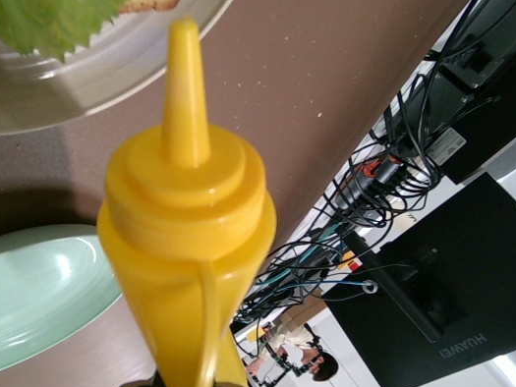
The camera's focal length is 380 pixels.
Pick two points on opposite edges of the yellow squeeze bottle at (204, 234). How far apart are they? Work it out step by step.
Physical size ≈ 5.3 cm
Edges: (109, 259), (274, 217)
Size in pixels = √((274 − 109)² + (259 − 217)²) = 170 px
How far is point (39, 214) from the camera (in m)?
0.253
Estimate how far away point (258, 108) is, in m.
0.307
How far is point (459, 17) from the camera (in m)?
0.405
